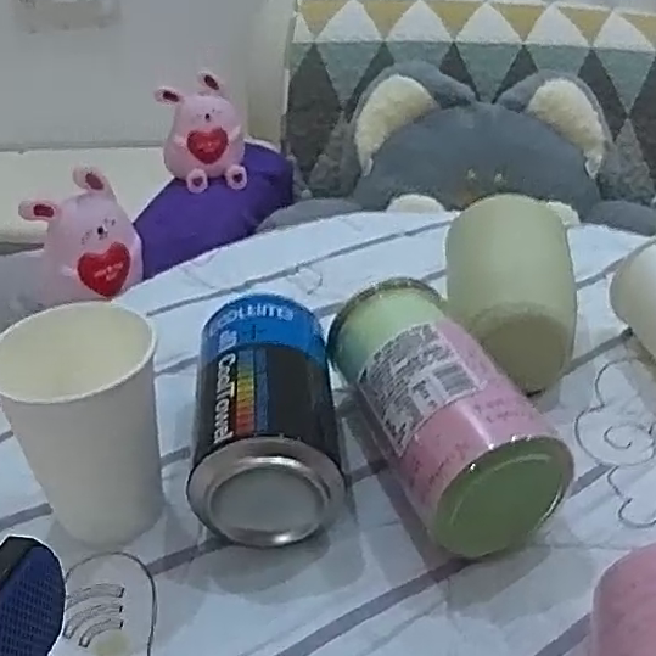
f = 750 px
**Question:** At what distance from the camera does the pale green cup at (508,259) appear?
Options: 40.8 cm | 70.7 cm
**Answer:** 40.8 cm

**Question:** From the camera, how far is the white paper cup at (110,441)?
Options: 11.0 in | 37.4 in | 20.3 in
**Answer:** 11.0 in

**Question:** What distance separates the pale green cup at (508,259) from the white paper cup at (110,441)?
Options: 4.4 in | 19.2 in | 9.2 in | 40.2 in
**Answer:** 9.2 in

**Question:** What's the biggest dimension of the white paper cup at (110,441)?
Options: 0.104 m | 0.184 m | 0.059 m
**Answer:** 0.104 m

